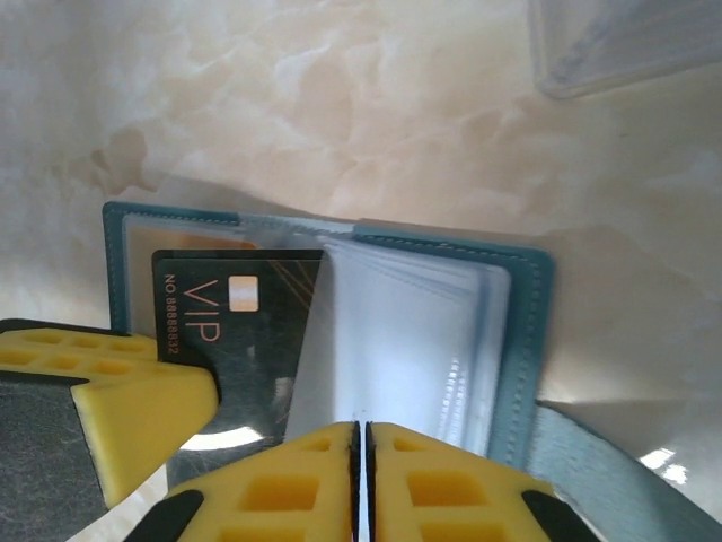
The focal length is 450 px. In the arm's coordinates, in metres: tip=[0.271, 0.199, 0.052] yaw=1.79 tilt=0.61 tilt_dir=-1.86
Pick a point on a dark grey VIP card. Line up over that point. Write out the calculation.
Dark grey VIP card: at (237, 328)
Spot straight below the gripper: (437, 377)
Gap right in the picture: about -0.059 m
Gap up in the picture: about 0.011 m
Picture right, in the arm's axes = (cos(yaw), sin(yaw)) = (cos(1.79), sin(1.79)) = (-0.217, 0.976)
Picture up, in the arm's axes = (-sin(yaw), cos(yaw)) = (-0.976, -0.217)
Move = gap right * picture right + gap up * picture up = -0.059 * (-0.217, 0.976) + 0.011 * (-0.976, -0.217) = (0.002, -0.060) m
Target = tip + move = (0.271, 0.199) + (0.002, -0.060) = (0.273, 0.139) m
Length of the move = sqrt(0.002^2 + (-0.060)^2) = 0.060 m
Lined up to begin with (within 0.02 m)? 0.060 >= 0.02, so no
